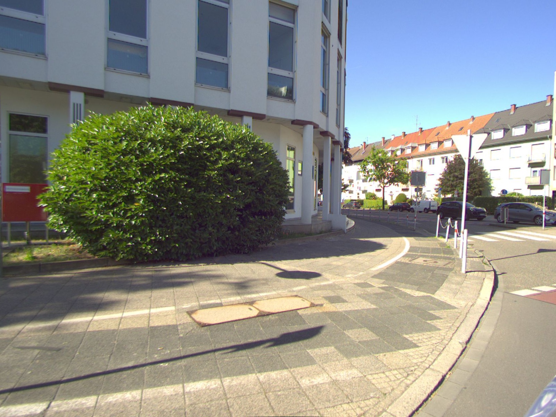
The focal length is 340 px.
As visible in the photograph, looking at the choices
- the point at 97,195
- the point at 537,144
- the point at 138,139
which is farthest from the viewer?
the point at 537,144

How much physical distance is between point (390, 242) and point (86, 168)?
8.94 meters

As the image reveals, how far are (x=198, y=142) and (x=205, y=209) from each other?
135 centimetres

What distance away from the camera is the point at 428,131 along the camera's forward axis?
71752 millimetres

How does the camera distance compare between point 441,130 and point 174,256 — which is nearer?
point 174,256

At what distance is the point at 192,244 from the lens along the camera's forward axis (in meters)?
7.05

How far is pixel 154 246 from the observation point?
22.1 ft

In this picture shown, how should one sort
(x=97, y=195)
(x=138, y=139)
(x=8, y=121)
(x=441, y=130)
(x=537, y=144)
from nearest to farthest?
(x=97, y=195) → (x=138, y=139) → (x=8, y=121) → (x=537, y=144) → (x=441, y=130)

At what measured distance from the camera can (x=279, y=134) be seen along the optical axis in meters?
13.2

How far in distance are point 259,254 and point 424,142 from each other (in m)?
67.0

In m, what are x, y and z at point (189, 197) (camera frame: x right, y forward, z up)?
(-1.77, 6.95, 0.21)

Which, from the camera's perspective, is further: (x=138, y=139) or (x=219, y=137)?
(x=219, y=137)

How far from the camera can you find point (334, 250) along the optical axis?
9.20 m

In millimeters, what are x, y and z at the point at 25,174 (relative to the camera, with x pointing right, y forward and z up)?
(-7002, 9814, 905)

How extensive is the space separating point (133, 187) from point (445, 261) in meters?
6.86

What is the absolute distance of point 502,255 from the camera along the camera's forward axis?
9.65m

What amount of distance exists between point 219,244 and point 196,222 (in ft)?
2.26

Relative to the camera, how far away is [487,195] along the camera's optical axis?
45.3m

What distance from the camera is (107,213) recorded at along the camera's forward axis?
21.5 ft

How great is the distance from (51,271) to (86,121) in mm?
3415

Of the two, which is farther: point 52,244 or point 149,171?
point 52,244

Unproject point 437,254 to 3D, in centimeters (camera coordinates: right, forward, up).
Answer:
(412, 876, -115)

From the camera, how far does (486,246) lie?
38.6 feet
